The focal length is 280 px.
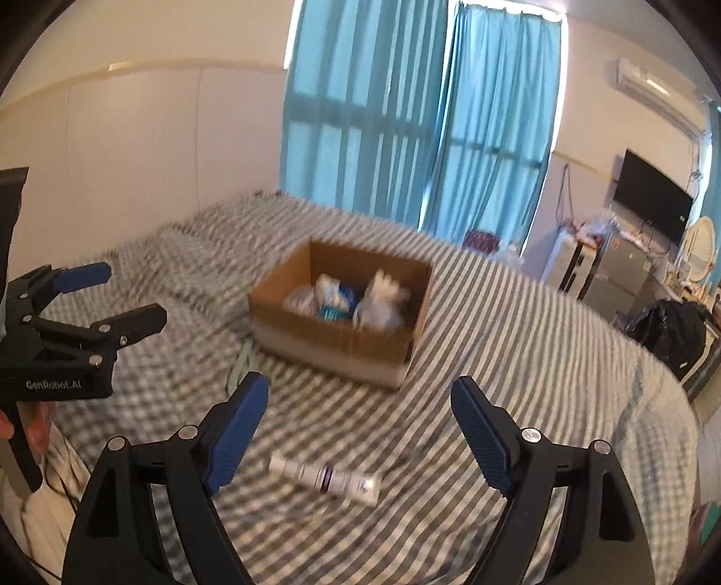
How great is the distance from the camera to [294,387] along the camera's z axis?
35.3cm

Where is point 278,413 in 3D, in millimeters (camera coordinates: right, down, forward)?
(-101, 137, 316)

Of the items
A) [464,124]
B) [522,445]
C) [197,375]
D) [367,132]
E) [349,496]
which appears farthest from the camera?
[464,124]

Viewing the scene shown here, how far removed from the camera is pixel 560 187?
1544 millimetres

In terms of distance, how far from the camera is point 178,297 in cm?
43.8

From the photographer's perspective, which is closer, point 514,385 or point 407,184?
point 514,385

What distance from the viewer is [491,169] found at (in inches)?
74.70

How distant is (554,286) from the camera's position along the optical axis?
1.520 meters

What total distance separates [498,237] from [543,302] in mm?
1908

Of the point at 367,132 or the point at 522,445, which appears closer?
the point at 522,445

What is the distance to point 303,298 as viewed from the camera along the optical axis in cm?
42.7

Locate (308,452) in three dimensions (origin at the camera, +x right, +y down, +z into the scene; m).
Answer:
(-0.057, 0.165, 0.270)

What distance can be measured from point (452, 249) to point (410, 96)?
1.390 m

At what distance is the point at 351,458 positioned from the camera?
0.893ft

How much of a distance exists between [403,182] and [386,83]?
740 mm

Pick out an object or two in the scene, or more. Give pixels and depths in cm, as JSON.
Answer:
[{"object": "white tube", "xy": [326, 477], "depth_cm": 23.7}]

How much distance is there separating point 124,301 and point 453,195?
7.675ft

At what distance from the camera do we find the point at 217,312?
42.4cm
